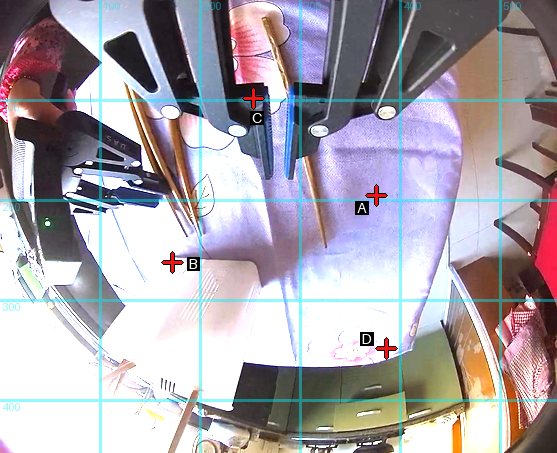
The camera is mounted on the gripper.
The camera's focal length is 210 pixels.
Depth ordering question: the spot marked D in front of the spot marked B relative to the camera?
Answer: No.
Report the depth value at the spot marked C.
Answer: Roughly 64 mm.
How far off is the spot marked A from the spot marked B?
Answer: Roughly 249 mm.
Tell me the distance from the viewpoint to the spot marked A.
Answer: Roughly 182 mm.
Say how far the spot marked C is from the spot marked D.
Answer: Roughly 412 mm.
